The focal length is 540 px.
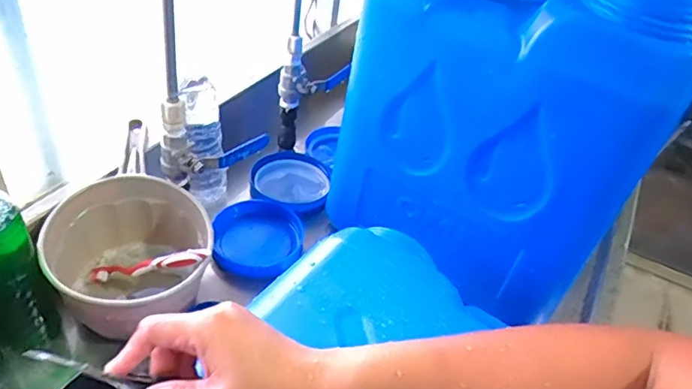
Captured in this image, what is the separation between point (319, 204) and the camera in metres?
0.745

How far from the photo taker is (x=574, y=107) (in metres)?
0.484

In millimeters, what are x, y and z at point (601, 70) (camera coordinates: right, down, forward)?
(215, -104, 459)

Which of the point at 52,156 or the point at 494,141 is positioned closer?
the point at 494,141

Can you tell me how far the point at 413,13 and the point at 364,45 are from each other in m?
0.069

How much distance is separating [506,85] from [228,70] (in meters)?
0.459

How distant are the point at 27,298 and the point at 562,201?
549mm

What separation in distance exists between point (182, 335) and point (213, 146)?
0.428 meters

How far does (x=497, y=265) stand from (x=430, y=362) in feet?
0.910

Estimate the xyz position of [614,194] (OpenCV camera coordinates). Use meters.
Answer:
(0.268, 0.000, 0.546)

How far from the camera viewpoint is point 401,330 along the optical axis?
0.428m

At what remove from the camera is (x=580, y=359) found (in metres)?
0.347

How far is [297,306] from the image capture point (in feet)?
1.450

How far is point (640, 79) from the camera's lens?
1.516ft

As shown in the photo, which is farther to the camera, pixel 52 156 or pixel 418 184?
pixel 52 156

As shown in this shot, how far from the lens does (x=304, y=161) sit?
82.5cm

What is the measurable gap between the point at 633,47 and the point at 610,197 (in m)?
0.160

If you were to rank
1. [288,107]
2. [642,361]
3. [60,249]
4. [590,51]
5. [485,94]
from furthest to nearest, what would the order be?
[288,107] > [60,249] > [485,94] > [590,51] > [642,361]

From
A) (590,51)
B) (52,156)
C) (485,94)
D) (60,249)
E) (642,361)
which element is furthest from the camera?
(52,156)

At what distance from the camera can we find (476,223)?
1.919ft

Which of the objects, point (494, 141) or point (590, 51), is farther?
point (494, 141)

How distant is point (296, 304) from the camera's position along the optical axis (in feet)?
1.453

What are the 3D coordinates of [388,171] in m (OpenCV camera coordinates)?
(0.049, -0.027, 0.626)
